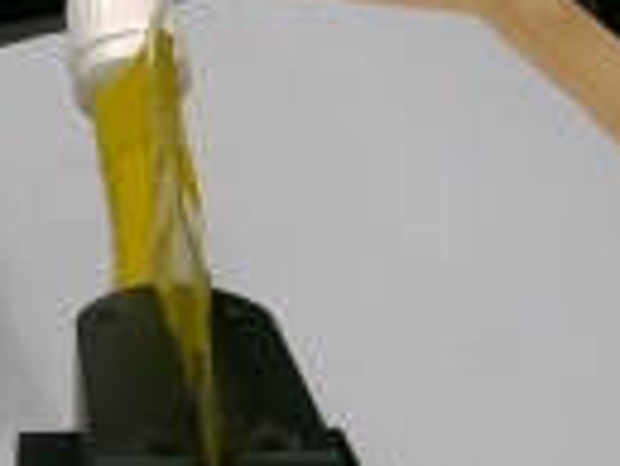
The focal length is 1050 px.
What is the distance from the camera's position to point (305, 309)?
0.416m

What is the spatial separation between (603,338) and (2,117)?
0.269 metres

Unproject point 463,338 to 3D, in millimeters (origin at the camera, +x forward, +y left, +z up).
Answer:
(418, -56, -41)

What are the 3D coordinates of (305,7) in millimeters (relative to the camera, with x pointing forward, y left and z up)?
(558, 5, 116)

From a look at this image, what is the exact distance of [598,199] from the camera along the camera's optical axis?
0.485 metres

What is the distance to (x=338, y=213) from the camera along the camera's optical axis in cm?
45.6

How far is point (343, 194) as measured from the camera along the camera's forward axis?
0.465 metres

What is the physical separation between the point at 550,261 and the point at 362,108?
0.113 m

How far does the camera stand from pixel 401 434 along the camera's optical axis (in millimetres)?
383

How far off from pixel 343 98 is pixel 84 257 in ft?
0.515

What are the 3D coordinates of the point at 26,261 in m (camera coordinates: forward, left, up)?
(0.410, 0.114, -0.011)

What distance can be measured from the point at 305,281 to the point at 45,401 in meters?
0.117

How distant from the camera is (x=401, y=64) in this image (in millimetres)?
533

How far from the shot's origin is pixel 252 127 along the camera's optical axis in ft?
1.598

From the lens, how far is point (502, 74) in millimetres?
539

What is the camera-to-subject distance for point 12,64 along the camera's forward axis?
1.623 feet
